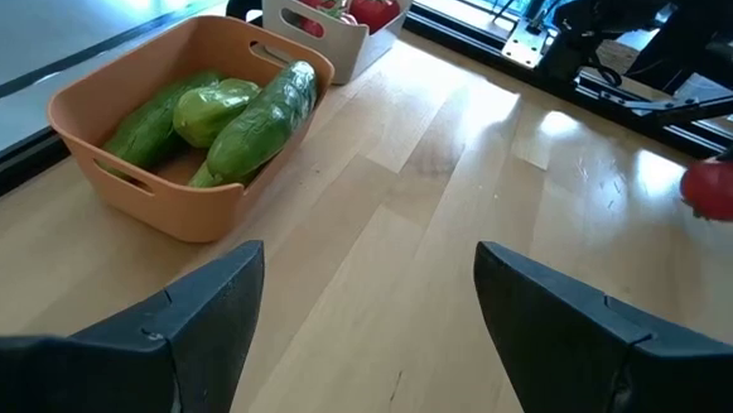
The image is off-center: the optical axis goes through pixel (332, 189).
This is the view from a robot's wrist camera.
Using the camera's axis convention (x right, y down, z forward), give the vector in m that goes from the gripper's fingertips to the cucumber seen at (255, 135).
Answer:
(-0.063, -0.056, 0.170)
